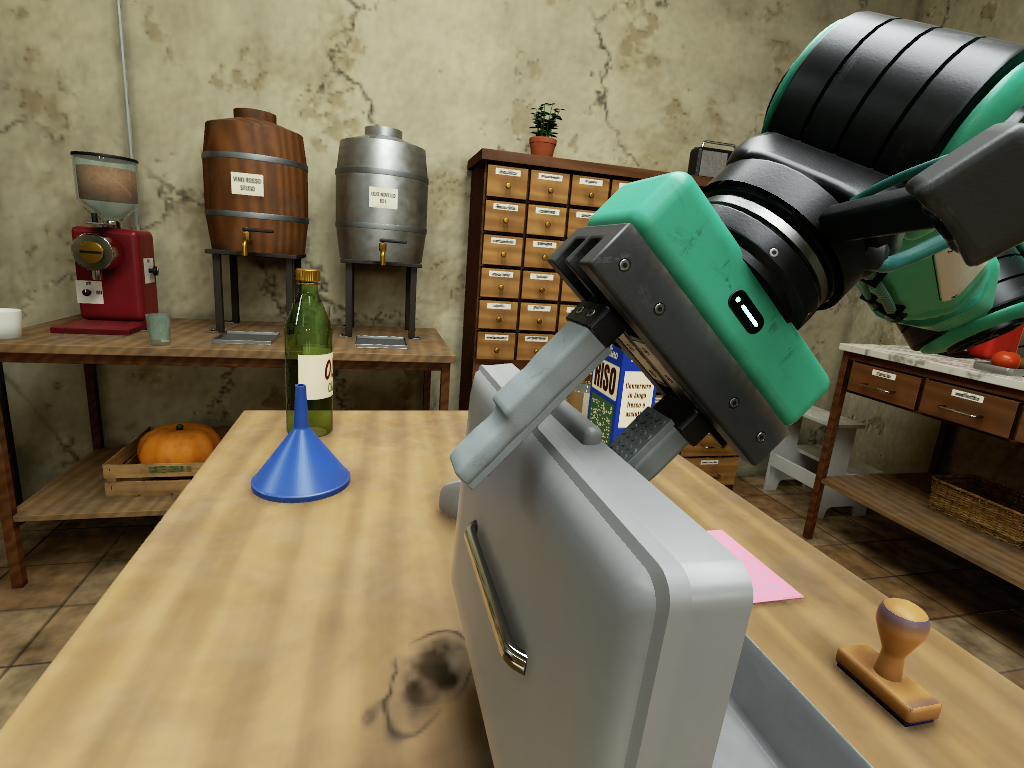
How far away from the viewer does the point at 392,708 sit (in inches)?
13.74

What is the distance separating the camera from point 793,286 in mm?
188

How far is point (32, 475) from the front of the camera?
2.208 metres

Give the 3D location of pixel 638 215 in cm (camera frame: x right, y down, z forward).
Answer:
(4.2, -5.6, 17.9)

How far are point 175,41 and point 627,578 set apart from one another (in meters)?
2.593

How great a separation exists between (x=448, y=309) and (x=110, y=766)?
2239 mm

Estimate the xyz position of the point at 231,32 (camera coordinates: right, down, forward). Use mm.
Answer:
(-1055, -1322, 2008)

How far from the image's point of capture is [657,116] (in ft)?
8.155

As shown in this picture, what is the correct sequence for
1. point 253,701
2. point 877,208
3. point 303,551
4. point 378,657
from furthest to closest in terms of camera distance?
1. point 303,551
2. point 378,657
3. point 253,701
4. point 877,208

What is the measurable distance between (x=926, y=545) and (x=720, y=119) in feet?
7.273

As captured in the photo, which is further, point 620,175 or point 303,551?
point 620,175

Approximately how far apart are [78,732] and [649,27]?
9.414 ft

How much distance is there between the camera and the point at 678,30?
2.413 m

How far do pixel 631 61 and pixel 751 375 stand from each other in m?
2.662

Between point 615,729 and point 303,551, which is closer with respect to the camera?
point 615,729

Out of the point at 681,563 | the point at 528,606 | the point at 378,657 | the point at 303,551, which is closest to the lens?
the point at 681,563

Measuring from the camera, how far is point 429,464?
75.0 cm

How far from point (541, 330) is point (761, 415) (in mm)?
2076

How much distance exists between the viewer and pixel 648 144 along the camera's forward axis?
250.8cm

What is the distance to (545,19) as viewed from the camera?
2.265 m

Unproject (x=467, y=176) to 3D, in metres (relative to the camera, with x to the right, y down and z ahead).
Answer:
(-0.195, -0.911, 2.343)

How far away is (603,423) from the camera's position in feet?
2.633

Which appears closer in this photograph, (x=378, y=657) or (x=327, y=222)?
(x=378, y=657)
